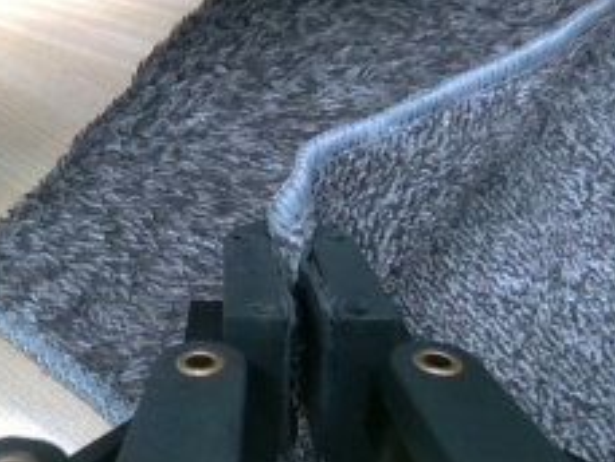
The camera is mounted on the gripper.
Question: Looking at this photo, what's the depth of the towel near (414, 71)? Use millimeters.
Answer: 163

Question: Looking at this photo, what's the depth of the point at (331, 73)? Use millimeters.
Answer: 164

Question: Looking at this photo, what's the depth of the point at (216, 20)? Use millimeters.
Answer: 174

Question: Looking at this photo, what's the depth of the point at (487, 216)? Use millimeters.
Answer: 125

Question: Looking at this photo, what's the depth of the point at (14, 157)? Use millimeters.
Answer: 169

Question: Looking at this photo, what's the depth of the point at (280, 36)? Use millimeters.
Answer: 171

